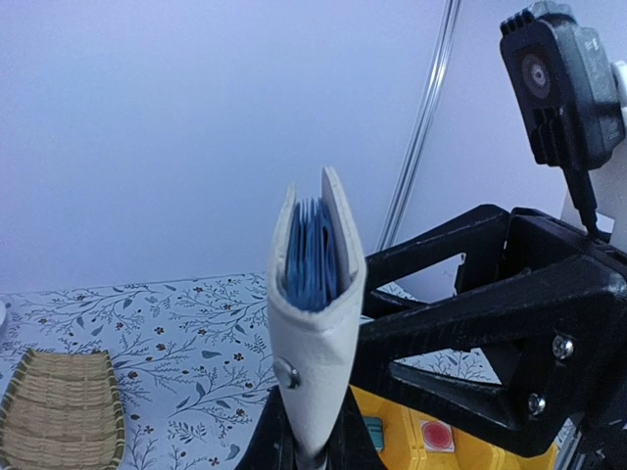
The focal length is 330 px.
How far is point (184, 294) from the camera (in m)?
0.616
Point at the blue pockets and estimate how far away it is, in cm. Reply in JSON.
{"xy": [313, 255], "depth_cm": 7.4}
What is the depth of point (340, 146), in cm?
73.4
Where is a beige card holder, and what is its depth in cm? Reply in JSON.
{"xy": [312, 324], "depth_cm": 5.0}
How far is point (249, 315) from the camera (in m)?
0.607
